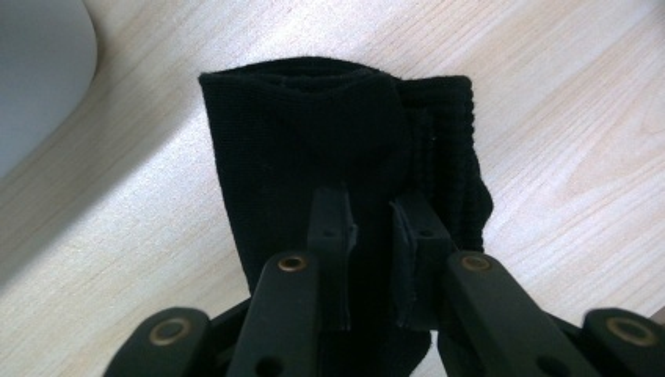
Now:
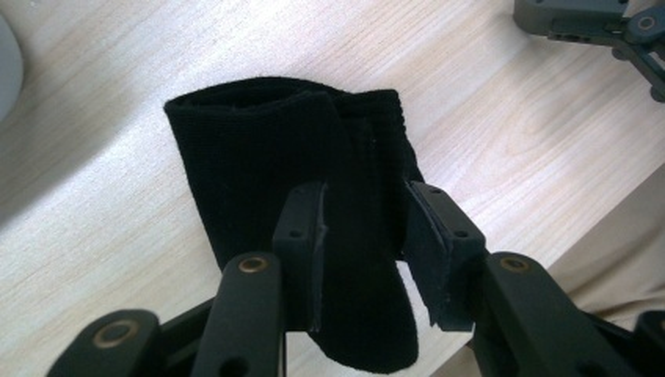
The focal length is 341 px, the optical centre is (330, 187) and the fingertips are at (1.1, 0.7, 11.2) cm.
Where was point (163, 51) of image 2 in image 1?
[235, 23]
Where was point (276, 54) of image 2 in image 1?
[358, 20]
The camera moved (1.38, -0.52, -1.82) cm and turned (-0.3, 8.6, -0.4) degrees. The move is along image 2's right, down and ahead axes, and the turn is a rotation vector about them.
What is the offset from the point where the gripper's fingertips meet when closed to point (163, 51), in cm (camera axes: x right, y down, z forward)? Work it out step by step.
Match in image 1: (235, 23)
Lens distortion: small
Corrected for the turn = (235, 23) rotated by (0.3, -8.6, 0.4) degrees = (178, 11)
Disparity in y = 11 - 51 = -40 px
Pixels from centre = 11 - 187 = -176 px
Depth = (focal length × move down - pixels from centre × move ahead) / disparity = (341 × (-0.52) - (-176) × (-1.82)) / (-40) = (-177.32 - 320.32) / (-40) = -497.64 / (-40) = 12.4 cm
Right of the camera = (x - centre x) × depth / focal length = (163 - 330) × 12.4 / 341 = -6.1 cm
Down from the camera = (y - centre y) × depth / focal length = (51 - 187) × 12.4 / 341 = -4.9 cm
Offset = (right, down, depth) - fingertips = (-6.1, -4.9, 12.4) - (1.1, 0.7, 11.2) = (-7.2, -5.6, 1.2) cm
Between the fingers? no
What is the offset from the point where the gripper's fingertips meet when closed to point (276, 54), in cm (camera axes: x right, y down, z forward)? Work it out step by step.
Match in image 1: (358, 20)
Lens distortion: small
Corrected for the turn = (358, 20) rotated by (0.3, -8.6, 0.4) degrees = (308, 18)
Disparity in y = 18 - 54 = -36 px
Pixels from centre = 18 - 187 = -169 px
Depth = (focal length × move down - pixels from centre × move ahead) / disparity = (341 × (-0.52) - (-169) × (-1.82)) / (-36) = (-177.32 - 307.58) / (-36) = -484.9 / (-36) = 13.5 cm
Right of the camera = (x - centre x) × depth / focal length = (276 - 330) × 13.5 / 341 = -2.1 cm
Down from the camera = (y - centre y) × depth / focal length = (54 - 187) × 13.5 / 341 = -5.3 cm
Offset = (right, down, depth) - fingertips = (-2.1, -5.3, 13.5) - (1.1, 0.7, 11.2) = (-3.2, -6.0, 2.3) cm
Between the fingers? no
